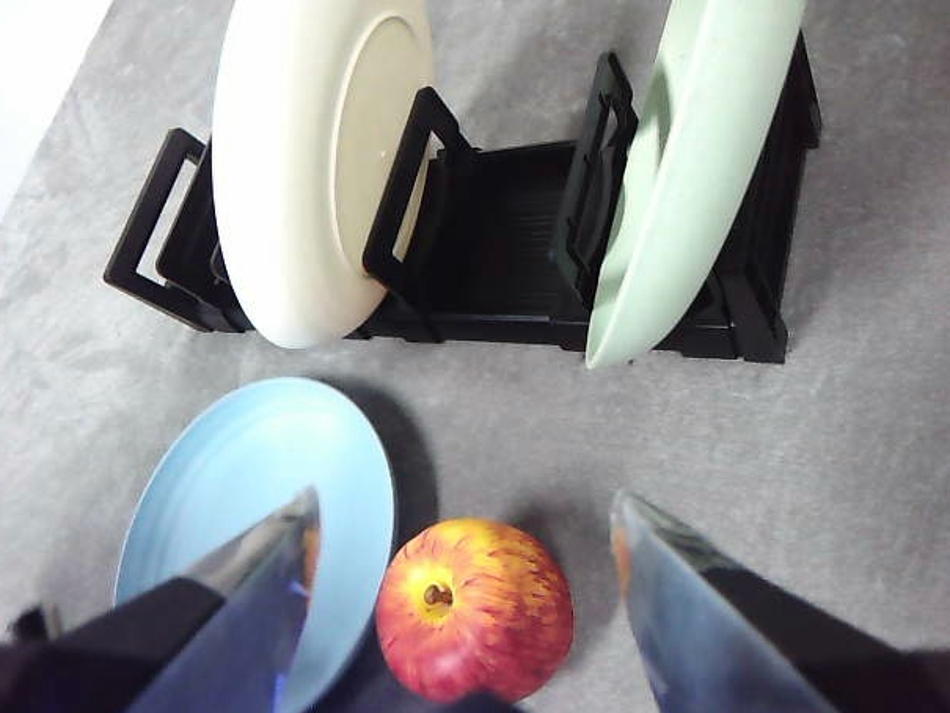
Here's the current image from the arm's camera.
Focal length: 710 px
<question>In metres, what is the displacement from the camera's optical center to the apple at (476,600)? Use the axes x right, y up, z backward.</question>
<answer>[0.003, -0.080, -0.251]</answer>
